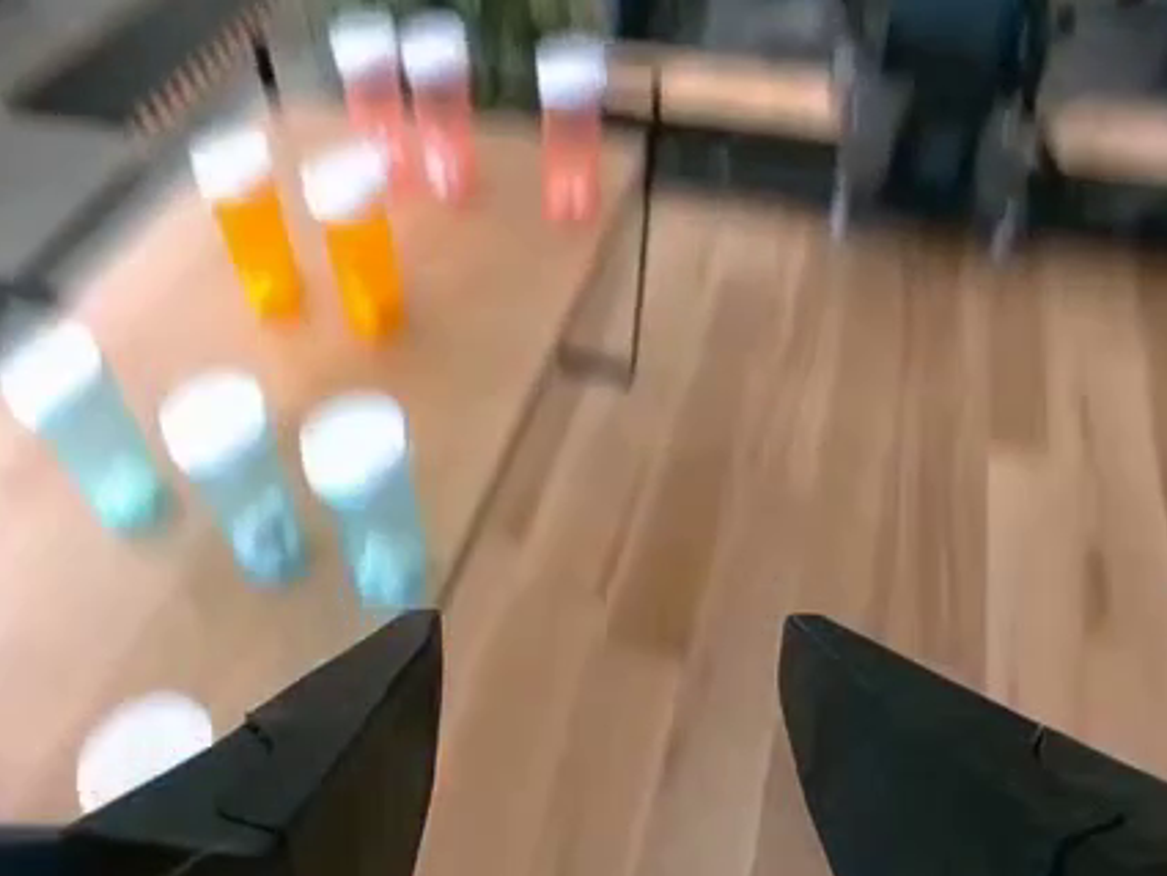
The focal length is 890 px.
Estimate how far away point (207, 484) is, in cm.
23.6
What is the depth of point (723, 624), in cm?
42.2
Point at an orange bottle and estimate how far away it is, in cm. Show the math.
Position in the image: (232, 160)
Edges: (224, 133), (269, 317)
Span in the image = √((269 - 224)² + (317 - 133)²) = 189 px
Actual span ≈ 6.6 cm
Distance from the camera = focal length × actual span / span in the image = 890 × 6.6 / 189 = 31.1 cm
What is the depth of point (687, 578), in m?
0.440
